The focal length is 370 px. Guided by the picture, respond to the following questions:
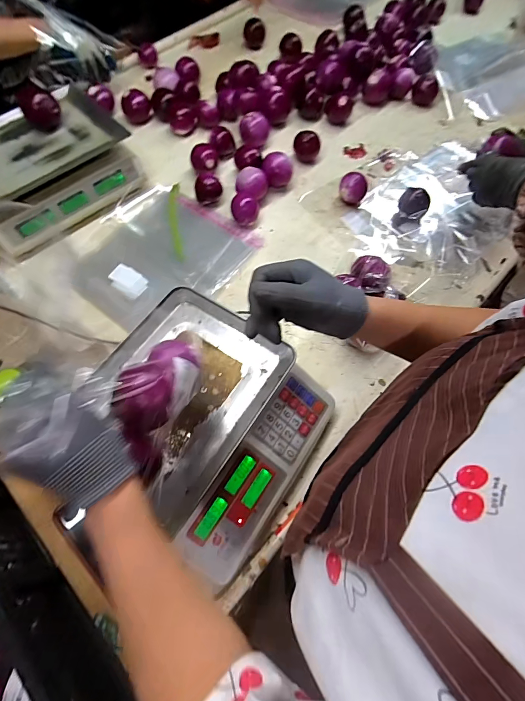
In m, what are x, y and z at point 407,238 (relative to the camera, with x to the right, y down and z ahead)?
(0.309, -0.238, 0.781)

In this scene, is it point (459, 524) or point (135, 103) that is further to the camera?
point (135, 103)

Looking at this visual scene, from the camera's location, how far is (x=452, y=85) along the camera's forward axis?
951mm

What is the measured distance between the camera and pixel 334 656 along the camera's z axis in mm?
193

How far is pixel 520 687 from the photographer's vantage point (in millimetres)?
130

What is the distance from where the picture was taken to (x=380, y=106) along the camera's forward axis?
954 millimetres

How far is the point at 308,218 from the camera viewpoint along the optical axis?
2.705ft

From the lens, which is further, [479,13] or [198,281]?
[479,13]

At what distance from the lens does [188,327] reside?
582 mm

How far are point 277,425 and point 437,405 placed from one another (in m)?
0.317

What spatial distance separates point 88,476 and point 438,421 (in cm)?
25.3

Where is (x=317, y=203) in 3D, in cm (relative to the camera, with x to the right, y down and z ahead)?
(12.6, -34.0, 84.7)

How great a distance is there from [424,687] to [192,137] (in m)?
1.092

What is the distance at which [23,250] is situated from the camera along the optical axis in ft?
2.522

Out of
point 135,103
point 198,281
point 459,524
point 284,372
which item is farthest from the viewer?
point 135,103

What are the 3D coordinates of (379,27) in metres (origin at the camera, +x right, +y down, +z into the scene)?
(0.320, -0.880, 1.001)

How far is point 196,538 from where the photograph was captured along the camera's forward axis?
48.1 cm

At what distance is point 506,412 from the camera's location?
8.75 inches

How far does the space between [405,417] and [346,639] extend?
14.3 centimetres

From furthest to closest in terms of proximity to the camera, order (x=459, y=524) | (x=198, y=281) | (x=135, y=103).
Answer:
(x=135, y=103) → (x=198, y=281) → (x=459, y=524)

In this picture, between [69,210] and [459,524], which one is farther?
[69,210]

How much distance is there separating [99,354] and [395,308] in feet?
1.729

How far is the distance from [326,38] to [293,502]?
113.4 centimetres
